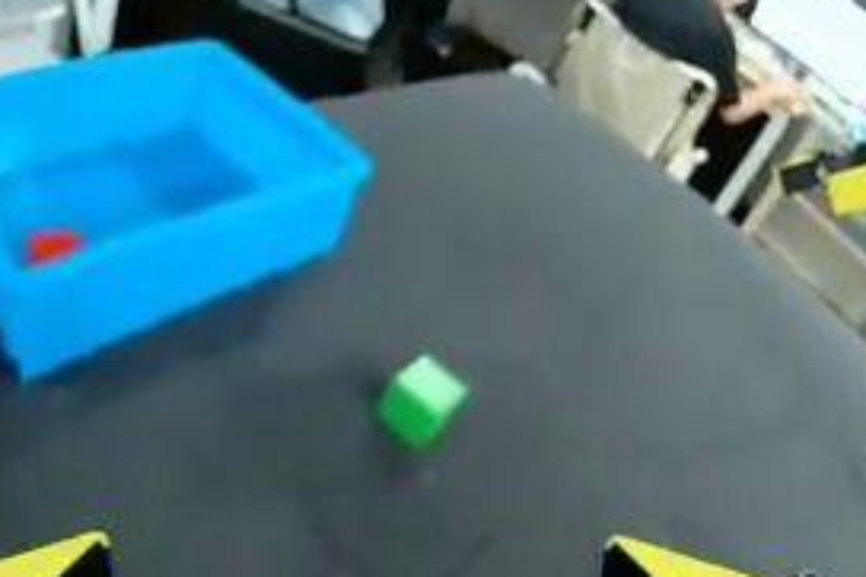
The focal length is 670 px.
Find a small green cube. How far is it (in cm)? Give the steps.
Location: (425, 396)
Edge pixels: (392, 431), (448, 374)
Apparent span = sqrt((448 - 392)^2 + (431 - 374)^2) = 80 px
True span: about 4.1 cm
Depth = focal length * true span / apparent span = 670 * 4.1 / 80 = 34.3 cm
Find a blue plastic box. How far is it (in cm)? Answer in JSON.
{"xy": [195, 180], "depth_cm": 44.4}
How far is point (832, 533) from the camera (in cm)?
39.6
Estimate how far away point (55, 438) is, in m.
0.278
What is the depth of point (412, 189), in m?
0.531
